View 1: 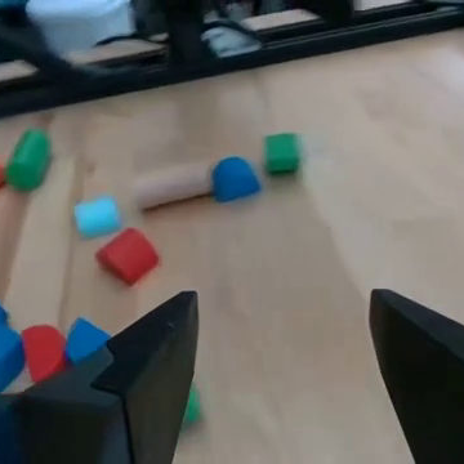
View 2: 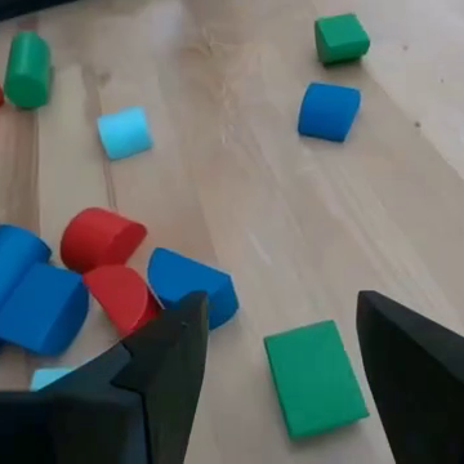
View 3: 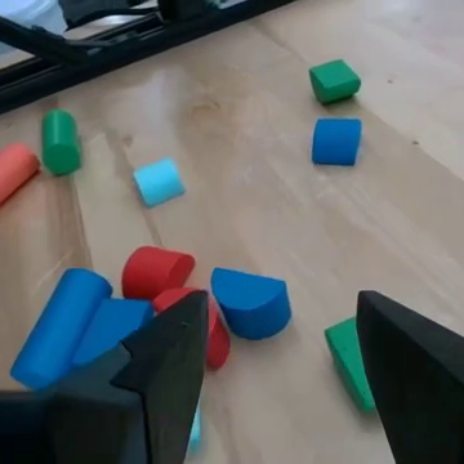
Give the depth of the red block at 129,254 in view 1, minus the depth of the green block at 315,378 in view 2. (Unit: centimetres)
13.0 centimetres
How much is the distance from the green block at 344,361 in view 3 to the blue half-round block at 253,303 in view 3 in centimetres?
4.8 centimetres
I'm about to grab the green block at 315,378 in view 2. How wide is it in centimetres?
2.9 centimetres
